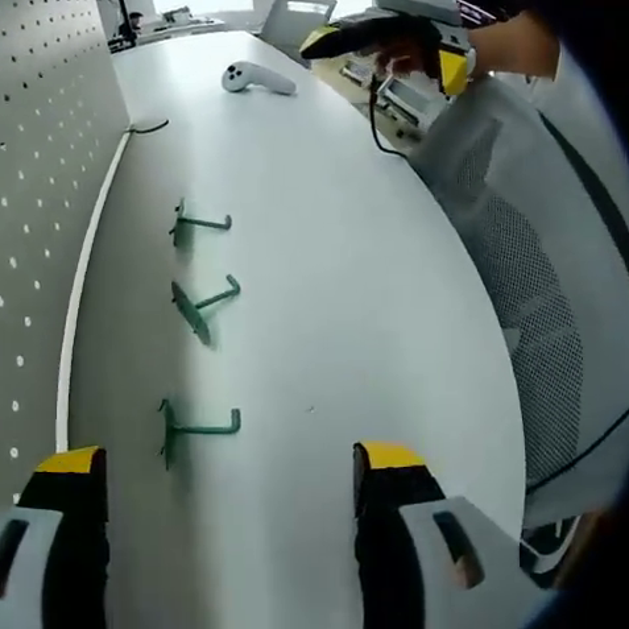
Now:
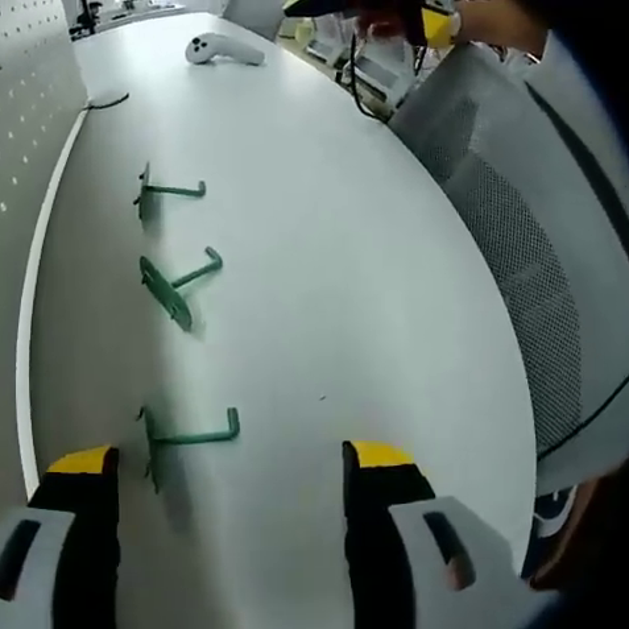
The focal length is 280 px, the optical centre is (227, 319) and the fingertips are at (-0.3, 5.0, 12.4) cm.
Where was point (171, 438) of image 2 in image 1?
[184, 428]
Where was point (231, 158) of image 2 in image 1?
[257, 193]
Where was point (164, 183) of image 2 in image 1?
[196, 216]
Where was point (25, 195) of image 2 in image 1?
[72, 219]
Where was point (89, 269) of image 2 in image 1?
[127, 287]
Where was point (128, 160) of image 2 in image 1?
[166, 190]
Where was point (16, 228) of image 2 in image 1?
[52, 258]
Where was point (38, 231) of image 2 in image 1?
[82, 259]
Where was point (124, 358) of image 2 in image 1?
[153, 360]
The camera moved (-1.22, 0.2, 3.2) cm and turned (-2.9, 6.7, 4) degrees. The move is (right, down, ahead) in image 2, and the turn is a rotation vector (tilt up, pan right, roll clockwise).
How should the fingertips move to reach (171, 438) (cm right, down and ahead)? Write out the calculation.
Same point in image 1: (184, 428)
Lens distortion: too large to triangulate
Depth ~ 12.1 cm
Right of the camera ~ -2.6 cm
Down from the camera ~ 5.6 cm
From the fingertips = (right, down, depth) - fingertips = (-2.6, 5.6, 12.1) - (-0.3, 5.0, 12.4) = (-2.3, 0.6, -0.3) cm
If I closed now, would that point be between the fingertips? maybe
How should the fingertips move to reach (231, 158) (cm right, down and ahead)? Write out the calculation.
Same point in image 1: (257, 193)
Lens distortion: too large to triangulate
Depth ~ 19.3 cm
Right of the camera ~ 0.3 cm
Down from the camera ~ -12.6 cm
From the fingertips = (right, down, depth) - fingertips = (0.3, -12.6, 19.3) - (-0.3, 5.0, 12.4) = (0.6, -17.6, 6.9) cm
If I closed now, would that point be between the fingertips? no
